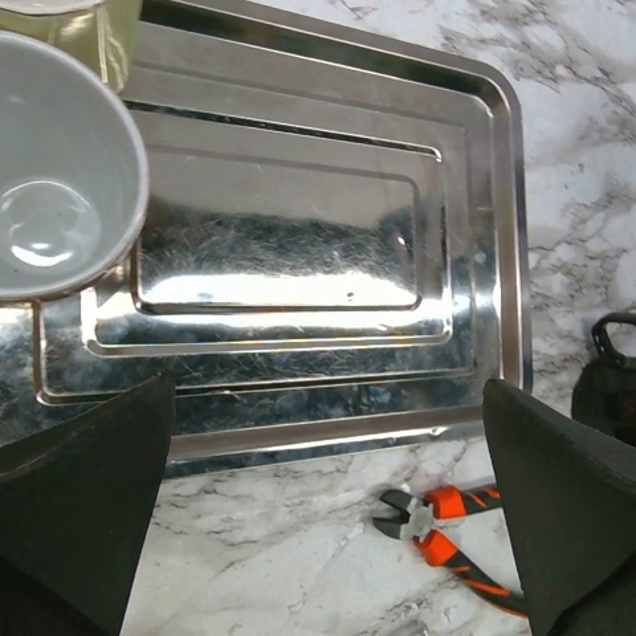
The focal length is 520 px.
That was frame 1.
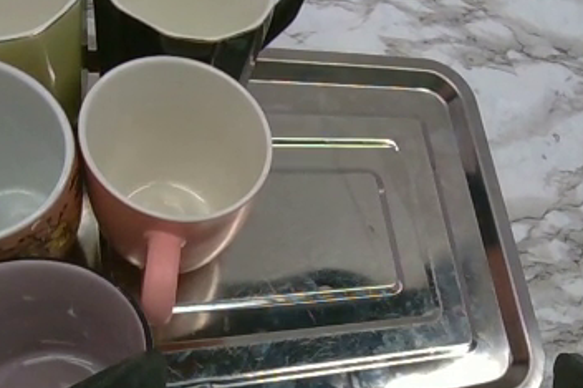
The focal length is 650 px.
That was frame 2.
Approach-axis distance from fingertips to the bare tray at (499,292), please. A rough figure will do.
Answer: The forward distance from the fingertips along the approach axis to the bare tray at (499,292) is 20 cm.
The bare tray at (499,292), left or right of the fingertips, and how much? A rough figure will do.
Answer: Taken left-right from the claw, the bare tray at (499,292) is located 8 cm to the right.
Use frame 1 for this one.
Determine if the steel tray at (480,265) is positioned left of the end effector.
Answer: No.
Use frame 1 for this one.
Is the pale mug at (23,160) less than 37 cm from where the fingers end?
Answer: Yes.
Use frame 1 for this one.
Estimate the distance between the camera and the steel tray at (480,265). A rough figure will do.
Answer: In camera coordinates, the steel tray at (480,265) has a depth of 37 cm.
